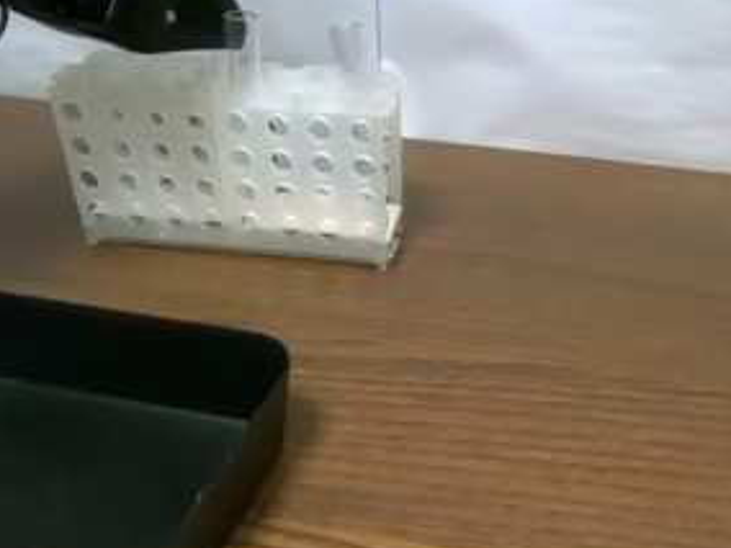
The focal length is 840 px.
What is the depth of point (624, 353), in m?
0.413
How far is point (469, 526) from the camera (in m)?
0.318
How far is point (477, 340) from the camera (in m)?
0.419
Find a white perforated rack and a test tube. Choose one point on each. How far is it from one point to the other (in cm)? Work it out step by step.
White perforated rack: pixel (235, 153), depth: about 43.9 cm
Test tube: pixel (240, 19), depth: about 42.0 cm
Gap in the image plane: about 6.3 cm
Depth gap = 43.9 - 42.0 = 1.9 cm
Total distance = sqrt(gap in the image plane^2 + depth gap^2) = sqrt(6.3^2 + 1.9^2) = 6.6 cm
